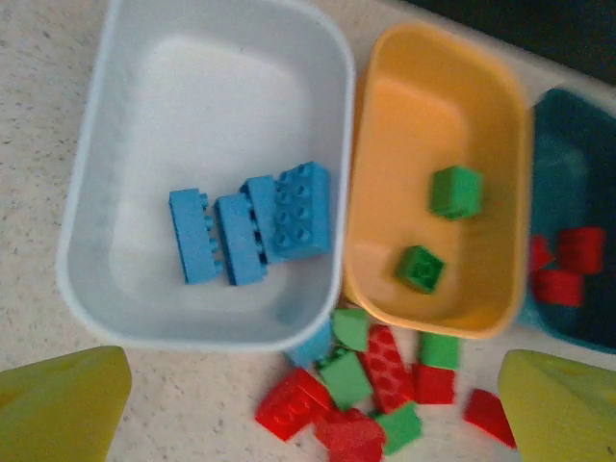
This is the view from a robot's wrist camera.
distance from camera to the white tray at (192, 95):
29.2 centimeters
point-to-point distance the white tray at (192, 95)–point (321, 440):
28.2 centimeters
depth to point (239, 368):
28.1 centimeters
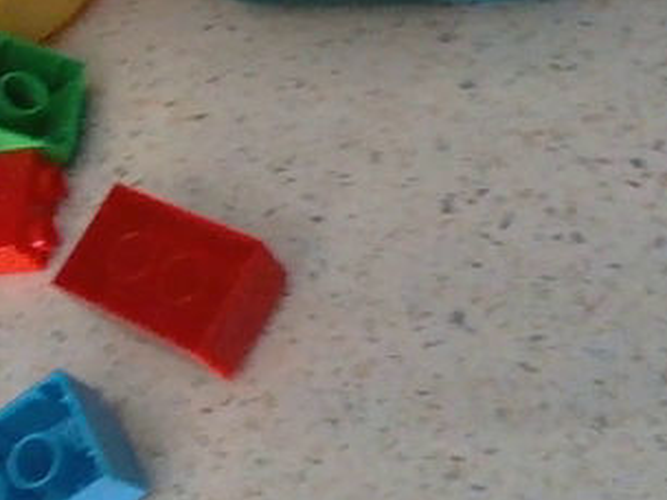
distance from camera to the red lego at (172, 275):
21.0 centimeters
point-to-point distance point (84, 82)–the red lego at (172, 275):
9.6 centimeters
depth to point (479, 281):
21.1 centimeters
